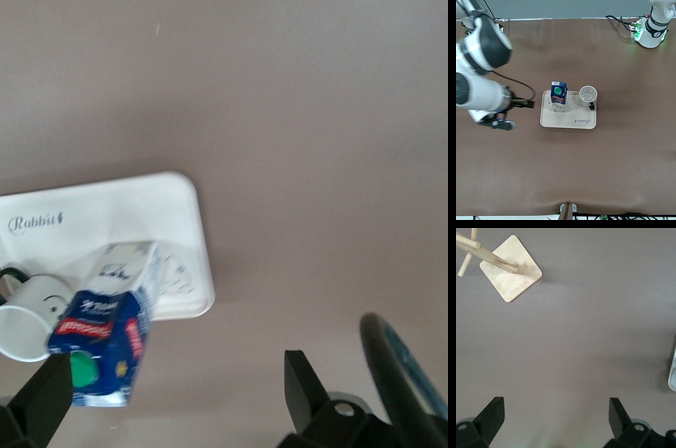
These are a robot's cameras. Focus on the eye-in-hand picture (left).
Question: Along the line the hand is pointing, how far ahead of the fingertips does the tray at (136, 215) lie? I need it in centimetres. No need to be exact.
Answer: 33 centimetres

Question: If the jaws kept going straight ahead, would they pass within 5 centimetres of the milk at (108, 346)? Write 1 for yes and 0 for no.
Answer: 0

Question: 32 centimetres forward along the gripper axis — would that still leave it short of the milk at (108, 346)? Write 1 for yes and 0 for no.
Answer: 0

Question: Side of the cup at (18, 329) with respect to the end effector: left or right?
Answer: left

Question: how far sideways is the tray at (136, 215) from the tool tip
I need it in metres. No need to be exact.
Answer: 0.08 metres to the left

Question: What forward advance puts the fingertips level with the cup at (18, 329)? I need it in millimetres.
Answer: 332 millimetres

